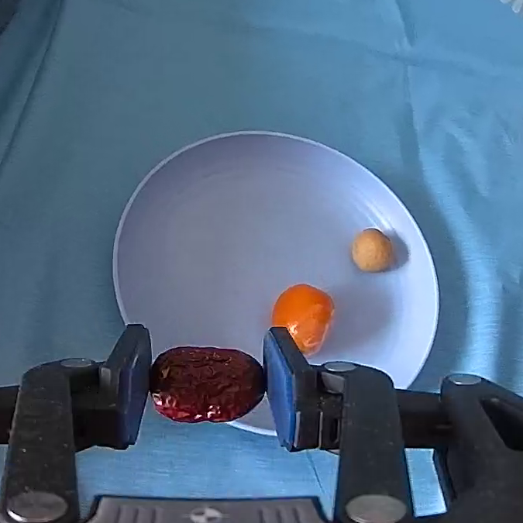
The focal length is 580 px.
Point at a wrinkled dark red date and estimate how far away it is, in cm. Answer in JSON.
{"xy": [194, 383], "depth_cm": 13.3}
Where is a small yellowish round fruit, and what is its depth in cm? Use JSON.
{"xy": [371, 246], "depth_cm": 34.6}
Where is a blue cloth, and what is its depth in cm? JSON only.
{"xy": [211, 19], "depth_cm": 46.5}
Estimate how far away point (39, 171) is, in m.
0.348
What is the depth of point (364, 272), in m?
0.350
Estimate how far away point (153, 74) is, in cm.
41.6
